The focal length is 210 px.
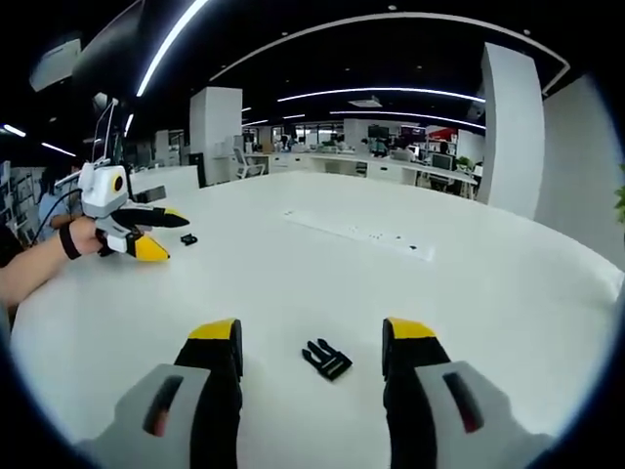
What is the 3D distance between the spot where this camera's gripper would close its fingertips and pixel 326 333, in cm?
2.2

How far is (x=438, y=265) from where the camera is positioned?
0.218 metres

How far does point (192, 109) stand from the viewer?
3.852 metres

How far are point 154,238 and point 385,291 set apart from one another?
36.0 centimetres

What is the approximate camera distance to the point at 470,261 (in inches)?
8.77

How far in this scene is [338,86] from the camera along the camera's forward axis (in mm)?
4030

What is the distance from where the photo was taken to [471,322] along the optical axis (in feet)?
0.419

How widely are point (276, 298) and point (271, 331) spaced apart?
0.127 feet

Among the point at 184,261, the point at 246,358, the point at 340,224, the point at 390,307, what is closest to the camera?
the point at 246,358

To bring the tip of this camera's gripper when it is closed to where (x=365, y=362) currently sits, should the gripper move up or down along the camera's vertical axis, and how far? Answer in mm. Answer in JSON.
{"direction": "down", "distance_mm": 30}

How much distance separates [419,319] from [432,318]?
1.3cm

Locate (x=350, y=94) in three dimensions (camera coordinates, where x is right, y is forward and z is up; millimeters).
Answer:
(964, 4289, 3525)

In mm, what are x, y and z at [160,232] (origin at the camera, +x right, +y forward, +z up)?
(-282, 307, 2)

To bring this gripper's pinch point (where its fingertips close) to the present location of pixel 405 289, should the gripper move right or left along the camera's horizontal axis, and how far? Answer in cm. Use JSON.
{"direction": "right", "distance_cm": 8.0}

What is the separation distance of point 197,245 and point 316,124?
5.428 meters

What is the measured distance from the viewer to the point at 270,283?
0.635 feet

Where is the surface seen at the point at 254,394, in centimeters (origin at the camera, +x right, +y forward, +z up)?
(-3.4, 9.1, -9.6)

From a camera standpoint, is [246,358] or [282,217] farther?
[282,217]

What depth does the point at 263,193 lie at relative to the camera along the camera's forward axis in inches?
21.70

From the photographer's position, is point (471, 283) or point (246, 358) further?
point (471, 283)

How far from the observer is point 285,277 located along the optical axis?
0.205m

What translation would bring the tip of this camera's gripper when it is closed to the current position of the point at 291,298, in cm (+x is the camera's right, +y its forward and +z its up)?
(-3.0, 4.8, -0.3)

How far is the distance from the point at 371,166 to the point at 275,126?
152.69 inches

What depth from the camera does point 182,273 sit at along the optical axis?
200 mm

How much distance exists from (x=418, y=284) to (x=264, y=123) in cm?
591.5

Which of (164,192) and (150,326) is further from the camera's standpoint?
(164,192)

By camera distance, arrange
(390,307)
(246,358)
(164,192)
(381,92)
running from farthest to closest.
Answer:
(381,92) > (164,192) > (390,307) > (246,358)
